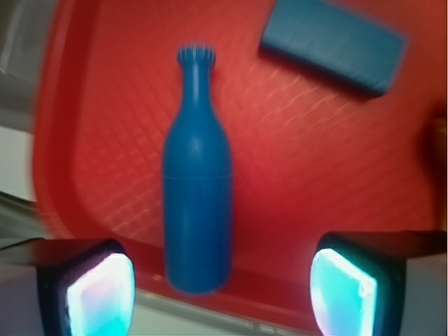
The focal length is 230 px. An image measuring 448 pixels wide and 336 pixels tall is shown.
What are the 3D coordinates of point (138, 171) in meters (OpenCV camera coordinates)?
(-0.048, 0.000, 0.149)

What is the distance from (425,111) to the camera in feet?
0.392

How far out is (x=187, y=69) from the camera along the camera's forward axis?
0.120 m

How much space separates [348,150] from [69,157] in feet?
0.575

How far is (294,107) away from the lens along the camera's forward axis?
130 mm

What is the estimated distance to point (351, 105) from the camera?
0.125 metres

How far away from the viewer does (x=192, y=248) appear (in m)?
0.118

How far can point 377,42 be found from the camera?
10.7 cm

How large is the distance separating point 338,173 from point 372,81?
0.052 meters

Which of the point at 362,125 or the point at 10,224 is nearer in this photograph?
the point at 362,125

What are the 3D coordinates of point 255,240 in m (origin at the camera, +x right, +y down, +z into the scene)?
(0.026, 0.043, 0.143)

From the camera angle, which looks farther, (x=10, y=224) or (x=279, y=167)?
(x=10, y=224)

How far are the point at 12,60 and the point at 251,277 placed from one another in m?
0.227

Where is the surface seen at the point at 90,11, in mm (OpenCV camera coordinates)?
(-77, -101, 135)

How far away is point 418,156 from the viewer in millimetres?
123

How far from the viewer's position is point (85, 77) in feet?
0.475

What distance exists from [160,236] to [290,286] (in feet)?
0.290

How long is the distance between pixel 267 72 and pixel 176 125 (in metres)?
0.060

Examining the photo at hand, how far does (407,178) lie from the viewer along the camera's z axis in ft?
0.411
